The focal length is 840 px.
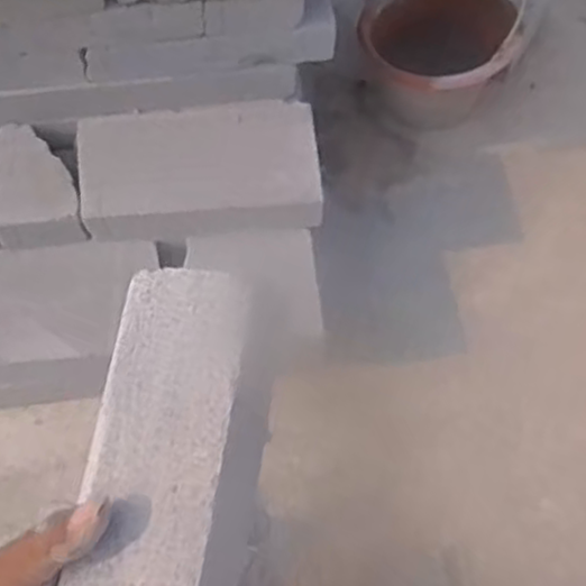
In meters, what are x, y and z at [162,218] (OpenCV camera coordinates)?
(-0.209, -0.120, 1.320)

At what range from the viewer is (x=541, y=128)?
1.687 m

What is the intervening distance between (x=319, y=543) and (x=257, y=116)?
0.669 meters

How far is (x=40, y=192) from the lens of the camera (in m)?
1.292

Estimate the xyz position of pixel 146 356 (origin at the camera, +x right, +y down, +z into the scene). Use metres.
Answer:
(-0.070, 0.029, 0.397)

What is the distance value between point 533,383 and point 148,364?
1.157 m

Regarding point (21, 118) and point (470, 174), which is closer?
point (21, 118)

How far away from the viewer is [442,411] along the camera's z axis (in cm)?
138.9

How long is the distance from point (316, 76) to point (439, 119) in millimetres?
261

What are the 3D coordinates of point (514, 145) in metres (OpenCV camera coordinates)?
(0.427, -0.290, 1.657)

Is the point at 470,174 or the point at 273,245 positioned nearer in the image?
the point at 273,245

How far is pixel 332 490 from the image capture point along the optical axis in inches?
51.62

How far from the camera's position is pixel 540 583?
4.228ft

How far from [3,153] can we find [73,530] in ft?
3.526

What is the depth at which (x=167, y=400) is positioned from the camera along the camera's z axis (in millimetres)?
382

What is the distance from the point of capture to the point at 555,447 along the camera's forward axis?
1.406m

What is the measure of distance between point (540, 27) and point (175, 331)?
1.613m

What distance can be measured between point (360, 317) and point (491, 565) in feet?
1.406

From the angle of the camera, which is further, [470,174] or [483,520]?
[470,174]

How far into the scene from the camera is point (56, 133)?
1381 mm

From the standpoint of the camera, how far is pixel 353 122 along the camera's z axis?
5.416 ft
